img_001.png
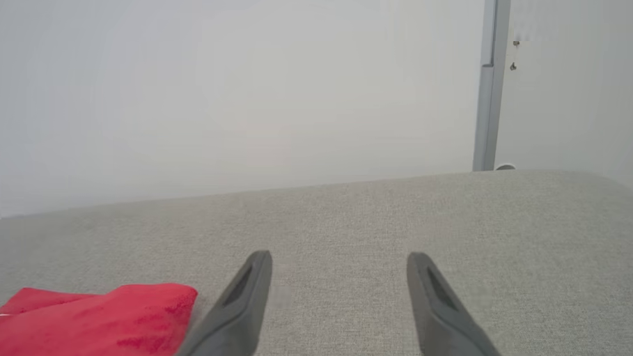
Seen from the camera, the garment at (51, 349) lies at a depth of 0.21 m.
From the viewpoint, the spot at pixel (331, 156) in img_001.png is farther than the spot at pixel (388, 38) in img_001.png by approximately 0.09 m.
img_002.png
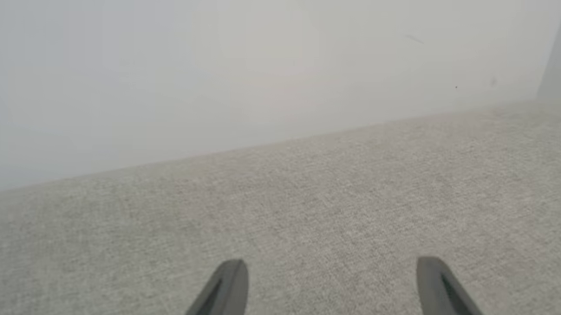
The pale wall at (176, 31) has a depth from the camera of 0.35 m.
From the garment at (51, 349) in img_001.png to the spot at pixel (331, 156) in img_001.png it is 0.48 m.
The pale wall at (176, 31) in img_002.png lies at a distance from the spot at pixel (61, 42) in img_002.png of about 0.08 m.
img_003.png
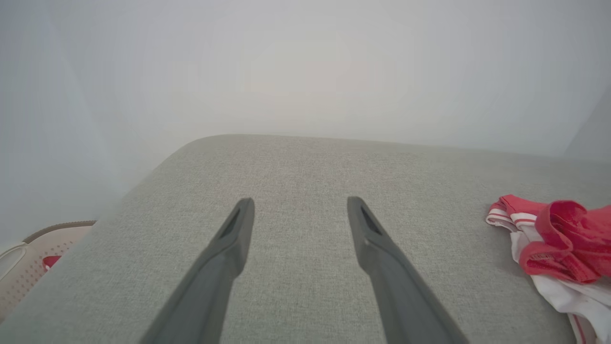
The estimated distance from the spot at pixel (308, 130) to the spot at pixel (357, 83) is 0.16 m.
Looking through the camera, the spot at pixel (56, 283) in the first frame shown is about 0.36 m away.
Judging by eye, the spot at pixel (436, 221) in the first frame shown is 0.35 m from the camera.
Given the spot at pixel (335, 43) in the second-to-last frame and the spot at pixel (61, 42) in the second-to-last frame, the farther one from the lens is the spot at pixel (335, 43) in the second-to-last frame.
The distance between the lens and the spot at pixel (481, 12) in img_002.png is 0.47 m.
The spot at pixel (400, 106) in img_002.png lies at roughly 0.48 m from the camera.
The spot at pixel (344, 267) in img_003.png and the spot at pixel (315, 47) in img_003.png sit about 0.45 m from each other.
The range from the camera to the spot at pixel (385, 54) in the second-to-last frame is 0.44 m.
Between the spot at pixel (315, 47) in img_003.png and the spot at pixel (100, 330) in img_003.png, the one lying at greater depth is the spot at pixel (315, 47) in img_003.png.
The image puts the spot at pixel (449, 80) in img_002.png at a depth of 0.49 m.
